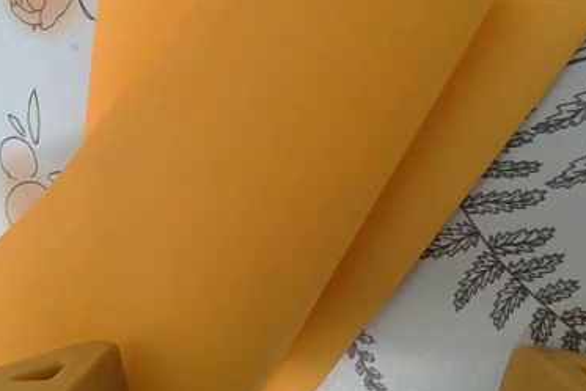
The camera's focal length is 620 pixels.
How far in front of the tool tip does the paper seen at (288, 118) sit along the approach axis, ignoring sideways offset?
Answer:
Approx. 0.6 cm
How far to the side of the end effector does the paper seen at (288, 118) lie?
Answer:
Left by 0.5 cm
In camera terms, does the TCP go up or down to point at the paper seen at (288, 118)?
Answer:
Up
